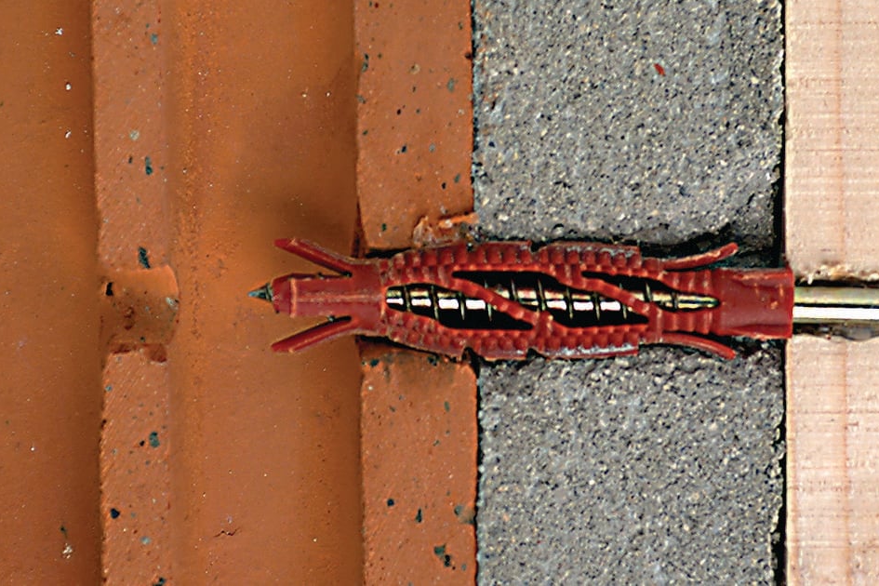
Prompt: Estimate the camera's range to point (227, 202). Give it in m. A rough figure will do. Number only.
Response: 0.15

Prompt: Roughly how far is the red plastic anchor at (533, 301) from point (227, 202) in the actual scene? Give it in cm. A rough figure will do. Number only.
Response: 4

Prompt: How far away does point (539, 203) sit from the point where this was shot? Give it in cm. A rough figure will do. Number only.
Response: 15

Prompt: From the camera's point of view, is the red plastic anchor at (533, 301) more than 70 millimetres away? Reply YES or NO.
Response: YES

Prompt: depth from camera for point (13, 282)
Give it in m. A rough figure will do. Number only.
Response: 0.15

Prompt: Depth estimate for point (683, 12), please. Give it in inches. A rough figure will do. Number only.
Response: 6

